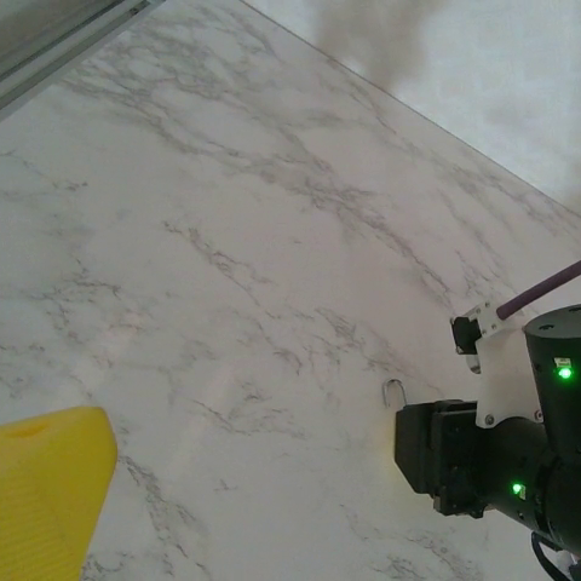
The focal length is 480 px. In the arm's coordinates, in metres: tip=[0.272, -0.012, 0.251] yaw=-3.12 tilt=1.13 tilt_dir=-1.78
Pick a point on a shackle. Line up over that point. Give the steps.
Shackle: at (392, 389)
Going straight down, the gripper lands at: (177, 529)
Offset right in the picture ≈ 0.149 m
Offset up in the picture ≈ 0.112 m
Picture right, in the arm's axes = (cos(yaw), sin(yaw)) = (cos(-3.12), sin(-3.12)) = (-1.000, -0.022)
Picture up, in the arm's axes = (-sin(yaw), cos(yaw)) = (0.022, -1.000)
Move = offset right × picture right + offset up × picture up = 0.149 × (-1.000, -0.022) + 0.112 × (0.022, -1.000) = (-0.147, -0.115) m
New position = tip + move = (0.272, -0.012) + (-0.147, -0.115) = (0.125, -0.127) m
Length of the move = √((-0.147)² + (-0.115)²) = 0.187 m
Lined up before moving (within 0.02 m)? 0.187 ≥ 0.02, so no
